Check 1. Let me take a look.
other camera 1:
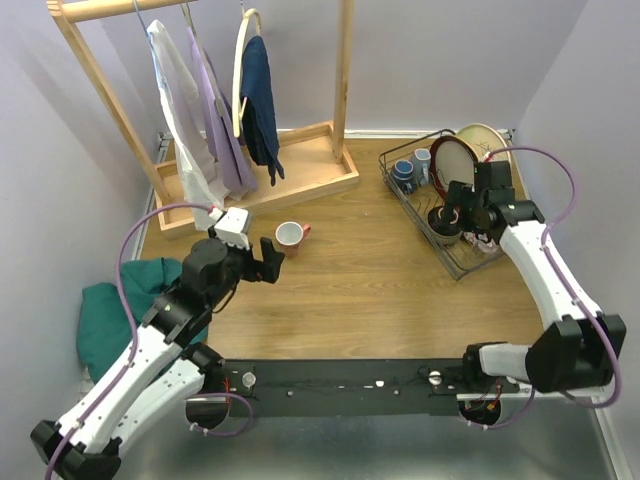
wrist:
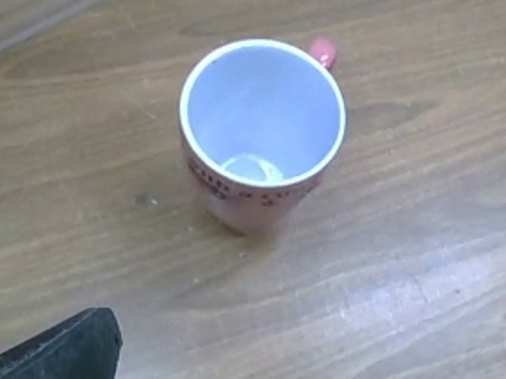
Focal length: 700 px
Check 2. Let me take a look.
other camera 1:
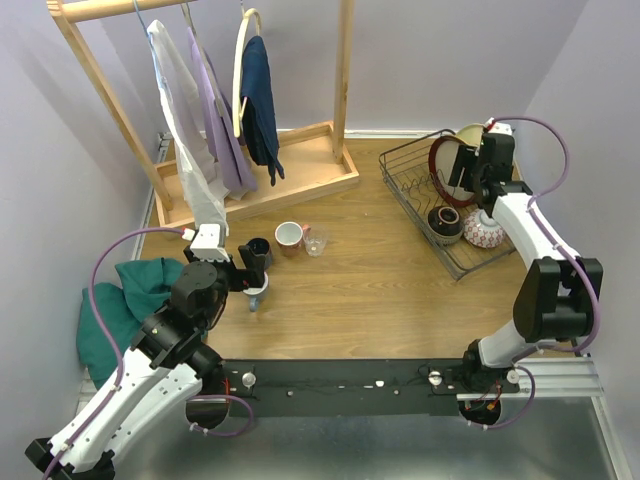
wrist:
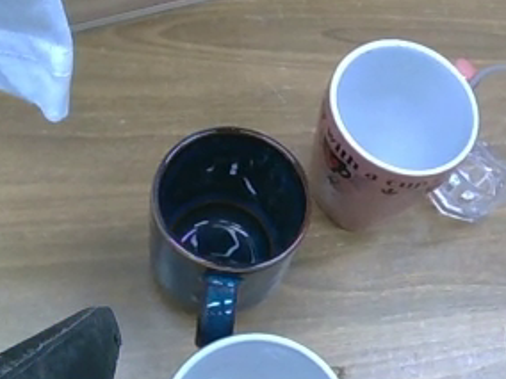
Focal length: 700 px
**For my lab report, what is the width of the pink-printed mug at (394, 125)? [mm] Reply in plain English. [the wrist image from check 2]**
The pink-printed mug at (394, 125) measures 79 mm across.

